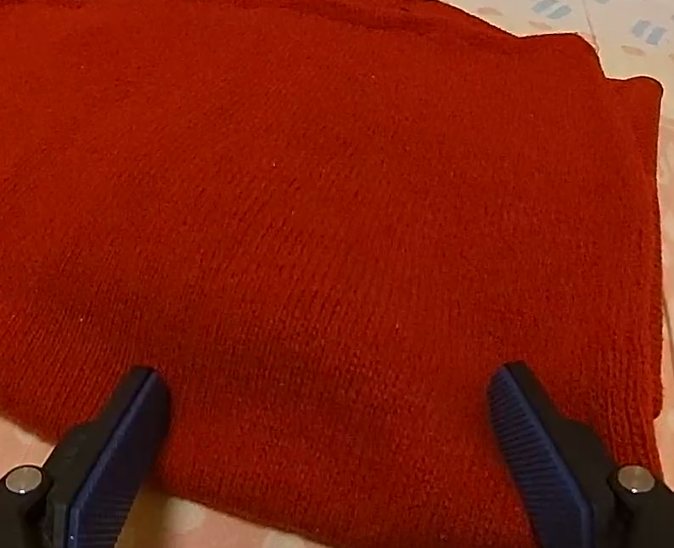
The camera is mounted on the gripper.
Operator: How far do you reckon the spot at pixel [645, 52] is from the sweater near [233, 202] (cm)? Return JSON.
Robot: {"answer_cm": 26.5}
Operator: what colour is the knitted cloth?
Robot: deep red
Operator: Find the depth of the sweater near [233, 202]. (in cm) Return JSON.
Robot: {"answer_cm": 14.3}
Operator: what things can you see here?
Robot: there's a piece of red knitted fabric, a pale patterned surface under it, and two gripper fingers.
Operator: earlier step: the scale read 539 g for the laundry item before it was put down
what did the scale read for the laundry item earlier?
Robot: it read 539 g.
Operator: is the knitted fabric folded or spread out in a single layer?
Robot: it looks folded, with layers showing at the right edge.
